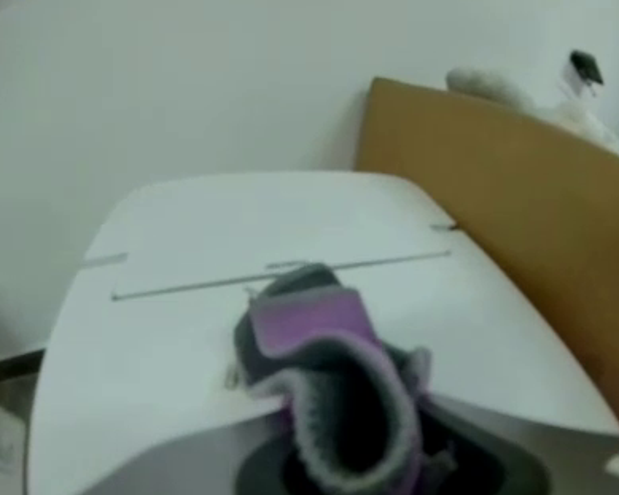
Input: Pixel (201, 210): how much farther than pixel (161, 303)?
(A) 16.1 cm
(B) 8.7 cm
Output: B
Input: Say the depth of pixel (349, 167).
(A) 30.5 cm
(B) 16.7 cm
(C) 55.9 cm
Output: C
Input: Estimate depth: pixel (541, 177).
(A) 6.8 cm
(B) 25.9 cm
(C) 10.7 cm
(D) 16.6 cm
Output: D
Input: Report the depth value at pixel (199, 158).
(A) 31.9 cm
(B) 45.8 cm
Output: B
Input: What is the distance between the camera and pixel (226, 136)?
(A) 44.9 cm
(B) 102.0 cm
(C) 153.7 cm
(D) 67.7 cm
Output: A
